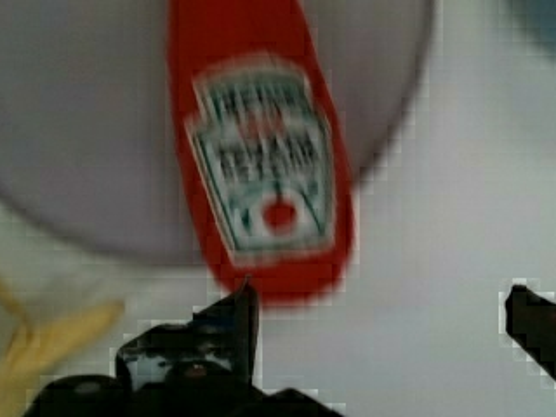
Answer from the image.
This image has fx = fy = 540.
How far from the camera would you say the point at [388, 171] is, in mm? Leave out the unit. 269
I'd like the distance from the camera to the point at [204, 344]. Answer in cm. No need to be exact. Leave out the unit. 11
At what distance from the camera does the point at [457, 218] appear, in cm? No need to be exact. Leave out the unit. 26
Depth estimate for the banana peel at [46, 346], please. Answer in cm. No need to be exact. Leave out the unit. 26
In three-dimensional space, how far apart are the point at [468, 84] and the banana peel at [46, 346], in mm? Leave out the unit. 246
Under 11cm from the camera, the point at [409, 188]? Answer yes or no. No.
